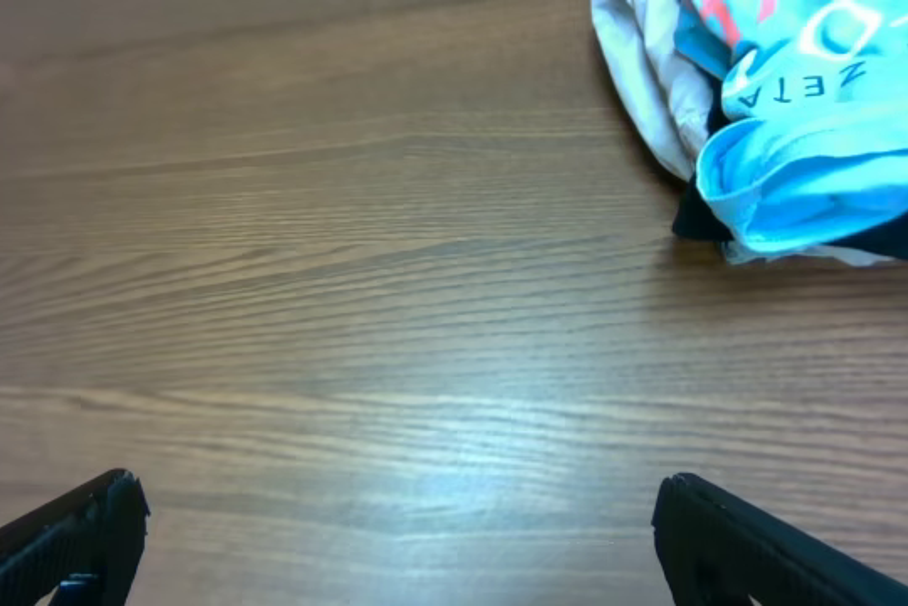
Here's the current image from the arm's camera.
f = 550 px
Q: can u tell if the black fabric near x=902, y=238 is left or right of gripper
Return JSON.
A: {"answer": "right"}
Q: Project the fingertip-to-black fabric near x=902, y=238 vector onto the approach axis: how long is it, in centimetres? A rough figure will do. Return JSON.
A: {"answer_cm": 20}
